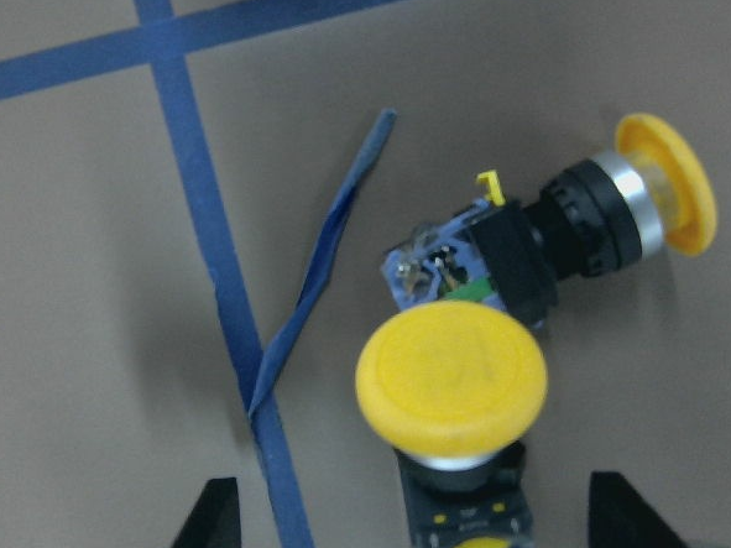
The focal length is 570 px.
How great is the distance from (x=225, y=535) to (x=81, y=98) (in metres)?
0.125

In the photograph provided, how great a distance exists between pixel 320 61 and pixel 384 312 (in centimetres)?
7.4

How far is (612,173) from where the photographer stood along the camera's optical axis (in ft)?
0.452

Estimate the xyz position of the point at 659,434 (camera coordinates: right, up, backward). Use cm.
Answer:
(9.2, -5.0, -17.7)

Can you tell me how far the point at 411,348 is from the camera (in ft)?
0.383

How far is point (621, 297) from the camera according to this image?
171 mm

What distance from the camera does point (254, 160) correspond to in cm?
16.6

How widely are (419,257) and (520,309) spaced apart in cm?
2.8

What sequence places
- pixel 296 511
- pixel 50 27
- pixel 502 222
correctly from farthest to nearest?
pixel 296 511 > pixel 50 27 > pixel 502 222

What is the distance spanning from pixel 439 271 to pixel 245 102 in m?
0.075

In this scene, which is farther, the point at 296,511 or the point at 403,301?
the point at 296,511

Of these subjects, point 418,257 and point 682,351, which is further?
point 682,351

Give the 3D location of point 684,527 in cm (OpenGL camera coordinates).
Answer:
(10.2, -8.1, -18.1)

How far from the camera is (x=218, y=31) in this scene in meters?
0.161

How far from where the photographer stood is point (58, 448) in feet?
0.581

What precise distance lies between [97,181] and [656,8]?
16.6 centimetres

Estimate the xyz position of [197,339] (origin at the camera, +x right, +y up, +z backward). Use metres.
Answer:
(-0.051, -0.020, -0.173)

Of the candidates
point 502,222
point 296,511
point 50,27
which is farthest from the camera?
point 296,511

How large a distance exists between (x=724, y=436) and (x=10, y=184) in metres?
0.229

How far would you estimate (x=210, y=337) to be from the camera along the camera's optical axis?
6.79 inches

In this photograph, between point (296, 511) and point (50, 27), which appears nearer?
point (50, 27)

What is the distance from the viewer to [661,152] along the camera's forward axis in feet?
0.446

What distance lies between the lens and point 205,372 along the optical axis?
6.85 inches
